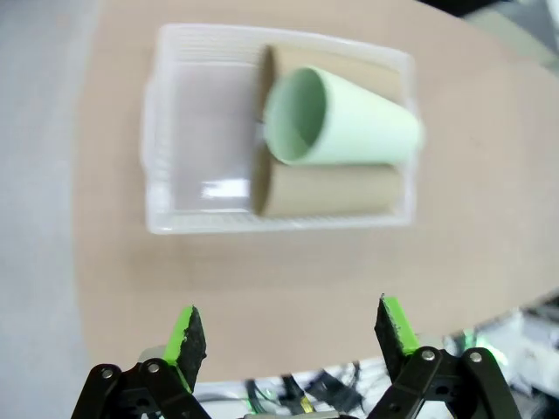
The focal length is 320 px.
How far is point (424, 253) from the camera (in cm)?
45.4
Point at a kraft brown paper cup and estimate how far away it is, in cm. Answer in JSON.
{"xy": [284, 191], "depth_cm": 29.8}
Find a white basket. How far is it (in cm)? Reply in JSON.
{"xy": [201, 139], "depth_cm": 36.0}
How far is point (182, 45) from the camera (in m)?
0.344
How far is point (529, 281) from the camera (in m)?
0.555
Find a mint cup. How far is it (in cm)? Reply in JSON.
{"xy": [350, 128], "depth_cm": 26.0}
